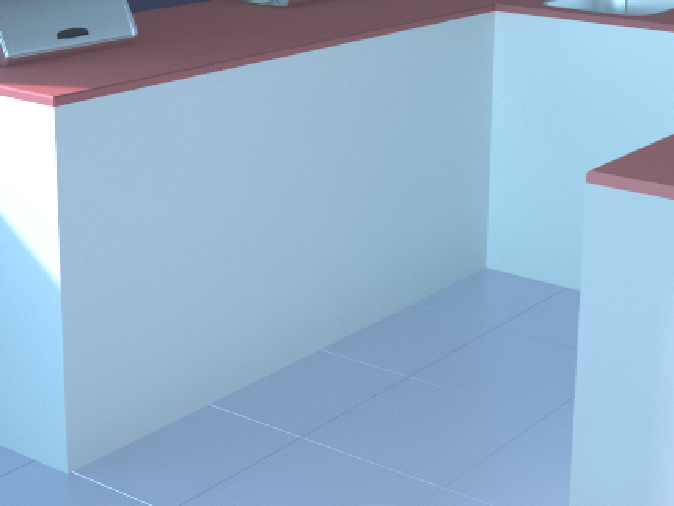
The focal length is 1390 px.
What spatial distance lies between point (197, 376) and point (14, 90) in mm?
771

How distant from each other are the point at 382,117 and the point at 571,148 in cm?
59

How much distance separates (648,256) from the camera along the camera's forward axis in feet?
6.78

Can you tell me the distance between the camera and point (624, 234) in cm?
208

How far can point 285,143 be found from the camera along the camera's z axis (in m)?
3.11

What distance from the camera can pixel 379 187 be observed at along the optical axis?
11.3 feet

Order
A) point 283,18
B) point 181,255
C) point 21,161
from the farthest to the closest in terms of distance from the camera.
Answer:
point 283,18
point 181,255
point 21,161

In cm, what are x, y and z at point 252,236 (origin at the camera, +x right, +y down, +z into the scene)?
(-19, -4, 308)

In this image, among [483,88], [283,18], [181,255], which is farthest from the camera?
[483,88]

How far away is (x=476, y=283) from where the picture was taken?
3.82 m

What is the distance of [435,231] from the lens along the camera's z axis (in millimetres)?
3687

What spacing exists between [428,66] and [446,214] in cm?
43

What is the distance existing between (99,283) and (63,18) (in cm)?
59

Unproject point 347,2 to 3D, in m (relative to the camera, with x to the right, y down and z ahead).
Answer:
(0.03, -0.67, 3.69)

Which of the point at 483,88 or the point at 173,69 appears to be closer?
the point at 173,69

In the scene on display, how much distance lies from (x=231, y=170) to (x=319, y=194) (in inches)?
12.8

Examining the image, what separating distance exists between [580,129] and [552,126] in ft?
0.28

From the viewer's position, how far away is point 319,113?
125 inches

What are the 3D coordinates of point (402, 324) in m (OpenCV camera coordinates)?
(0.17, 0.18, 3.53)

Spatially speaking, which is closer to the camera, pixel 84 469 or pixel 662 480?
pixel 662 480

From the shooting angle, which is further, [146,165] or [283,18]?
[283,18]

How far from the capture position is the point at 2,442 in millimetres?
2895

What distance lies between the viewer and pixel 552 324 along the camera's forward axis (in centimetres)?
354
